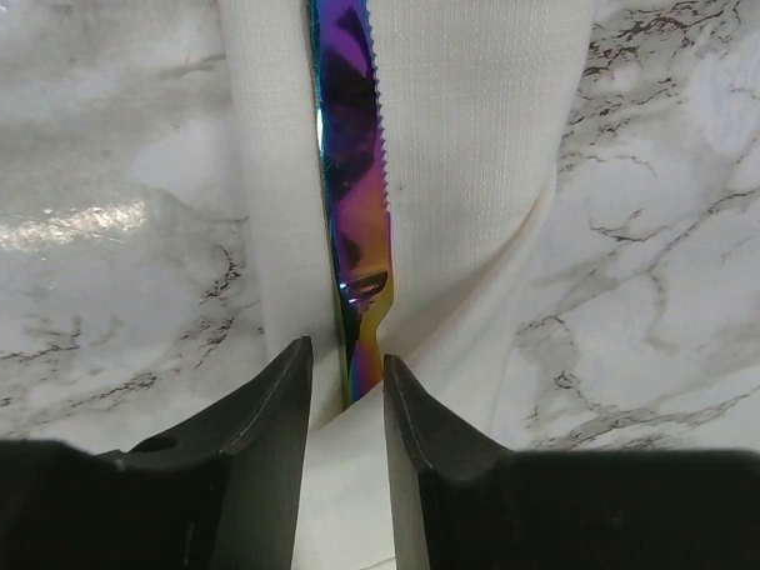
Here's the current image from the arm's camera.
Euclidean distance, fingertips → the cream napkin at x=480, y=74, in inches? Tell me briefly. 3.5 inches from the fingertips.
